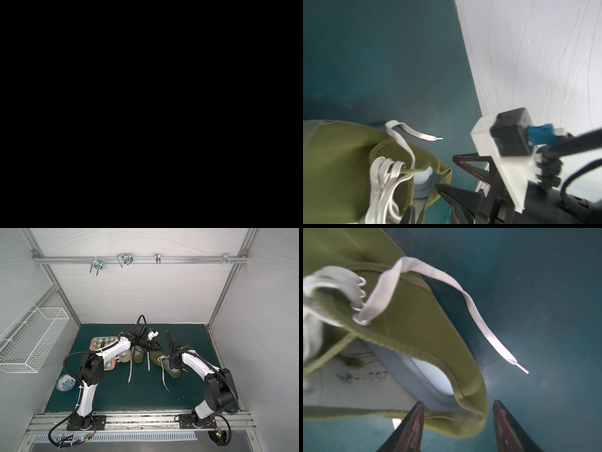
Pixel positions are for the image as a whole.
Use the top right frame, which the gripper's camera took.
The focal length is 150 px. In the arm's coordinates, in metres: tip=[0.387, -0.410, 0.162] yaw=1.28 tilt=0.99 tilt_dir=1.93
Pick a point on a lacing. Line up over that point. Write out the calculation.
Lacing: pixel (387, 173)
Spot straight below the gripper: (372, 191)
Error right in the image ≈ 0.011 m
Error up in the image ≈ 0.016 m
Image right, in the arm's axes = (cos(yaw), sin(yaw)) = (cos(1.28), sin(1.28)) = (0.287, 0.958)
Image up, in the arm's axes = (-sin(yaw), cos(yaw)) = (-0.958, 0.287)
Move = error right * image right + error up * image up = 0.011 * (0.287, 0.958) + 0.016 * (-0.958, 0.287) = (-0.012, 0.015) m
Target = tip + move = (0.387, -0.410) + (-0.012, 0.015) = (0.375, -0.395) m
Distance to move = sqrt((-0.012)^2 + 0.015^2) = 0.019 m
Already lined up (within 0.02 m)? 0.019 < 0.02, so yes
